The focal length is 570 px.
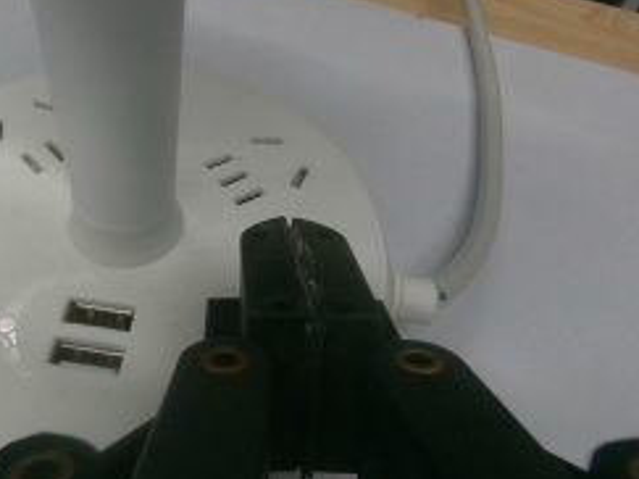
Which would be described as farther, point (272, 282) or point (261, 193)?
point (261, 193)

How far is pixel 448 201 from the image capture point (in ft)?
0.617

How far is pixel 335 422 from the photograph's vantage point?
77 millimetres

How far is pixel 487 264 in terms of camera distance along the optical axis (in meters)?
0.174

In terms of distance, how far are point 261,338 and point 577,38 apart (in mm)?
283

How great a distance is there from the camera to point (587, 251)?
187 mm

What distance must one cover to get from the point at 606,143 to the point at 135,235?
0.593ft

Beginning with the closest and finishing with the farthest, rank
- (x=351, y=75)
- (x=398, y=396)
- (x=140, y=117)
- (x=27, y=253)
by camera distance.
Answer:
(x=398, y=396)
(x=140, y=117)
(x=27, y=253)
(x=351, y=75)

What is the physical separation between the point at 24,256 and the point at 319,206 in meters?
0.066

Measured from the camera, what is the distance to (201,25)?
21.9cm

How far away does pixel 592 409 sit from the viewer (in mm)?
153

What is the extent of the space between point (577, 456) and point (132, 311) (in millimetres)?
105

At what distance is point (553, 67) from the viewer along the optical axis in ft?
0.810

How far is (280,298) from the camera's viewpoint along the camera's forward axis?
7.9 cm

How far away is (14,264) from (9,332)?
0.015 metres

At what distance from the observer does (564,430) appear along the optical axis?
14.7cm

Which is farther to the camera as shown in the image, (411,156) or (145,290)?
(411,156)

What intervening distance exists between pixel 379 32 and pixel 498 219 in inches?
4.11

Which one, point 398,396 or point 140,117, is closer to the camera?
point 398,396

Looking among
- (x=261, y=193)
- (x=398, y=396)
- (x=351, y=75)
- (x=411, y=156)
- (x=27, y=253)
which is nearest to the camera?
(x=398, y=396)

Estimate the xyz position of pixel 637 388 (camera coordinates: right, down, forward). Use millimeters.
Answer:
(80, 38, 160)

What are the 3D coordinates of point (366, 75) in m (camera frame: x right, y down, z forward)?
(0.017, -0.062, 0.221)

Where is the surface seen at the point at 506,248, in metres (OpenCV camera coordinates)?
(0.054, 0.003, 0.180)
